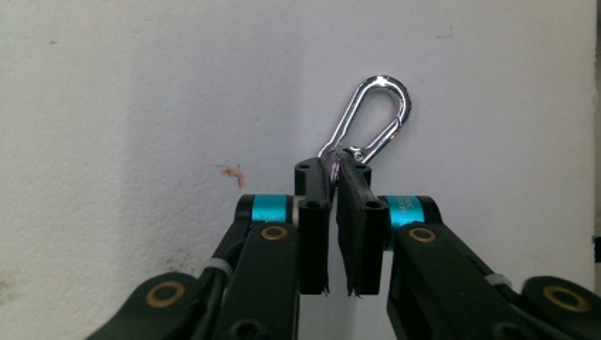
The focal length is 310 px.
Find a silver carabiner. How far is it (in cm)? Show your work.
Location: (384, 84)
Opposite edges: (346, 111), (391, 138)
Span in the image = √((391 − 346)² + (138 − 111)²) = 52 px
Physical span ≈ 2.1 cm
Distance from the camera = focal length × physical span ÷ span in the image = 310 × 2.1 ÷ 52 = 12.5 cm
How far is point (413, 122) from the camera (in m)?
0.127
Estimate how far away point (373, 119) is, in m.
0.127
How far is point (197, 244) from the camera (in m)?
0.126
